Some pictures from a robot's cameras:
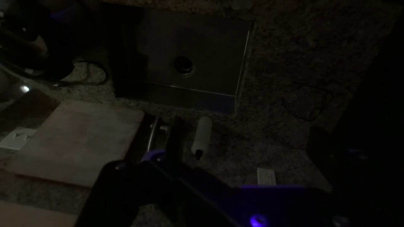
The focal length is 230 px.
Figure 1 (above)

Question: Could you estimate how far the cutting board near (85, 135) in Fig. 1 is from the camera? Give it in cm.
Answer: 90.5

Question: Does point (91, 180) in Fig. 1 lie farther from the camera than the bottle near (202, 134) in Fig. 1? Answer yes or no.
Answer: no

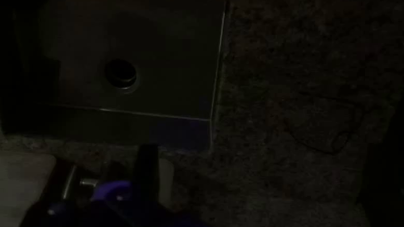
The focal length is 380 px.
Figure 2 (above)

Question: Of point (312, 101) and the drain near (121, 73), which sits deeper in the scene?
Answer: drain near (121, 73)

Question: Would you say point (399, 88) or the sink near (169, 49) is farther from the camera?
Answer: sink near (169, 49)

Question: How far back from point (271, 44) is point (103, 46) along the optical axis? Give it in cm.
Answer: 18.6

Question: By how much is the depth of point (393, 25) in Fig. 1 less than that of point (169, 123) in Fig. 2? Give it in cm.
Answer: 36.4

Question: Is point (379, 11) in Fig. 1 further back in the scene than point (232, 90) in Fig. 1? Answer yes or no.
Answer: no

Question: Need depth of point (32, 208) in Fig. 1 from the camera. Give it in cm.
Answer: 43.2

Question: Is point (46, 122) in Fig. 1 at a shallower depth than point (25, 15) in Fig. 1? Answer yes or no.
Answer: no

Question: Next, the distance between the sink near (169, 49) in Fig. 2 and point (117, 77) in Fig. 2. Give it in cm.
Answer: 17.2

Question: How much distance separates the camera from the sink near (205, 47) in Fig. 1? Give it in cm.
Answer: 96.5

